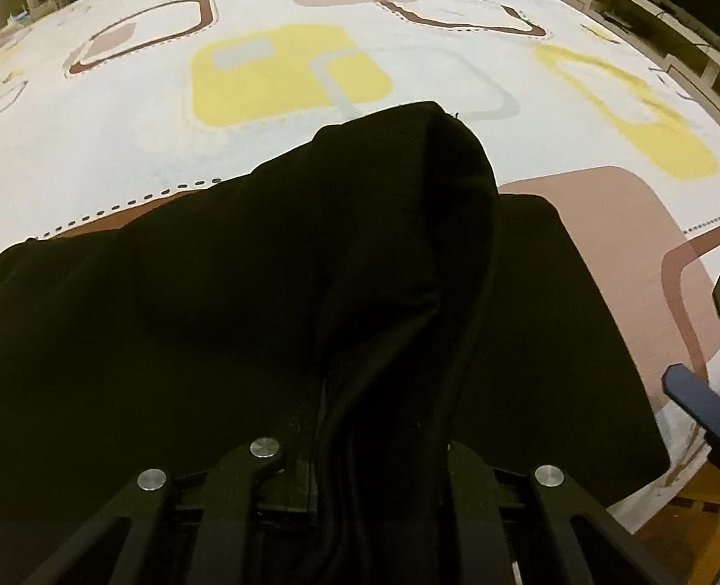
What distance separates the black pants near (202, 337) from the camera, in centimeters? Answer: Approximately 12.9cm.
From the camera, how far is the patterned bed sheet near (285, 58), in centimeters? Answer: Approximately 29.9cm.
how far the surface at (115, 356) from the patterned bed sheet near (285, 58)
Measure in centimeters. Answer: Somewhere around 30.6cm.
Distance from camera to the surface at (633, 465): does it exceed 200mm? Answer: Nope
